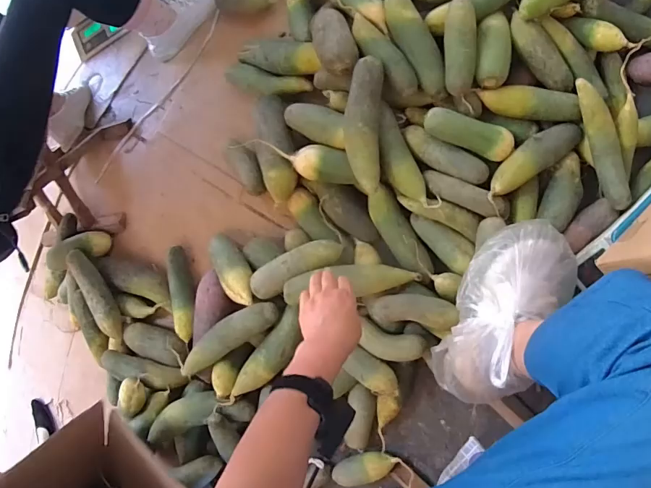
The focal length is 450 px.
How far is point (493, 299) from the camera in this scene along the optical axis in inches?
21.59

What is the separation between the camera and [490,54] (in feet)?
2.017

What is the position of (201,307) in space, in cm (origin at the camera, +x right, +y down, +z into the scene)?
(-23.1, 10.8, 79.1)

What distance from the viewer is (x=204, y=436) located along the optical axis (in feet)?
2.724

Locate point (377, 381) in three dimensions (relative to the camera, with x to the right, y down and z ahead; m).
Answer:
(0.077, 0.216, 0.680)

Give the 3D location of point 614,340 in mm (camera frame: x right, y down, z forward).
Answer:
(204, 68, 265)

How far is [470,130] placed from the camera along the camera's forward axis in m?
0.644

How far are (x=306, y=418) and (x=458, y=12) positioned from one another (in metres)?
0.612

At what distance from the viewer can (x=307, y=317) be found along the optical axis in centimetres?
53.4

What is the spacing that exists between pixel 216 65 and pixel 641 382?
37.88 inches

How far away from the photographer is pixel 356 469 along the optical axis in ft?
2.350

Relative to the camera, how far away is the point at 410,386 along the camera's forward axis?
28.20 inches

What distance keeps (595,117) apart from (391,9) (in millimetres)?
372

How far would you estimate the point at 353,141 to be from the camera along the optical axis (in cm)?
65.6

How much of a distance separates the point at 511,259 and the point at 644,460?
0.388 metres

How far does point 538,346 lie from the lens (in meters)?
0.398
